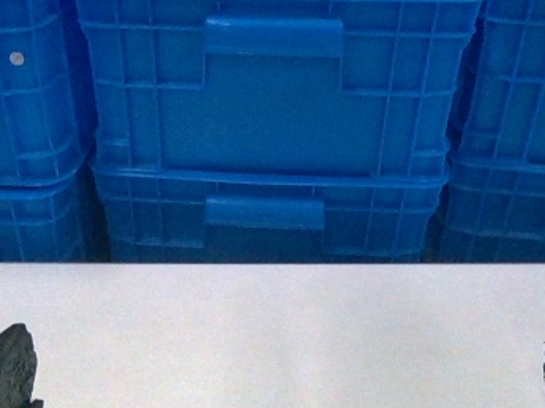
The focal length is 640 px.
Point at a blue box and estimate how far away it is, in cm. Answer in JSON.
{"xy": [299, 78], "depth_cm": 49.8}
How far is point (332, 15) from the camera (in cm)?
46.3
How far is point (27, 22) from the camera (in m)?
0.451
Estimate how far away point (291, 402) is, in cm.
40.6
